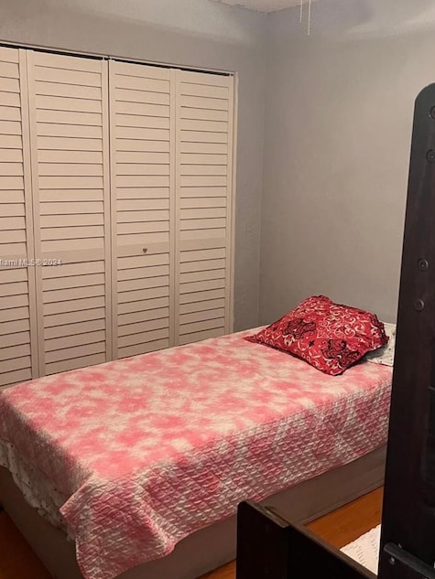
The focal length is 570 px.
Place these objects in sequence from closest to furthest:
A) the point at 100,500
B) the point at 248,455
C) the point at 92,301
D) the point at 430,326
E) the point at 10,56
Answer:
the point at 430,326
the point at 100,500
the point at 248,455
the point at 10,56
the point at 92,301

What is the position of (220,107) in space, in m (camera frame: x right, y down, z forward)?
(0.02, -1.17, 3.64)

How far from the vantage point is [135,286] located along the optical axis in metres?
3.49

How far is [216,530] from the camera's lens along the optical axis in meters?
2.14

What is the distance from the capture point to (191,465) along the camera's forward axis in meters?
1.97

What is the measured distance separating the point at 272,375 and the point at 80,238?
4.44 ft

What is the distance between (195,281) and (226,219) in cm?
47

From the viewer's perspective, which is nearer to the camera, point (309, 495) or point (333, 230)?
point (309, 495)

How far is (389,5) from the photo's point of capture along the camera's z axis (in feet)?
9.93

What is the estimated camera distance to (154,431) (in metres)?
2.09

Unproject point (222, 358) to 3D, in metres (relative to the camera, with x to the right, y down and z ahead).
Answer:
(0.03, 0.34, 2.87)

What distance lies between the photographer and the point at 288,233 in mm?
3823

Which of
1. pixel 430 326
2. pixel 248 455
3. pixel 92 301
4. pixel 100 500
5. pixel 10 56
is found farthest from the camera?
pixel 92 301

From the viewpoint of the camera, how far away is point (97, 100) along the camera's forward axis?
3.14 meters

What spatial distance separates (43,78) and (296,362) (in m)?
1.94

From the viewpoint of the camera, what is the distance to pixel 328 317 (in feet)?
9.86

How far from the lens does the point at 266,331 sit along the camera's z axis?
315cm

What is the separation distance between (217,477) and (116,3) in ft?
8.21

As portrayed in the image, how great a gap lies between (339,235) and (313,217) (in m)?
0.23

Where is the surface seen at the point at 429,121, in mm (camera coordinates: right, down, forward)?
(266, -211, 703)

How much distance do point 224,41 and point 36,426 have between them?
102 inches

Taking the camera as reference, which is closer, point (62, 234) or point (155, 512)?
point (155, 512)

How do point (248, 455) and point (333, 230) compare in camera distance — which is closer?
point (248, 455)
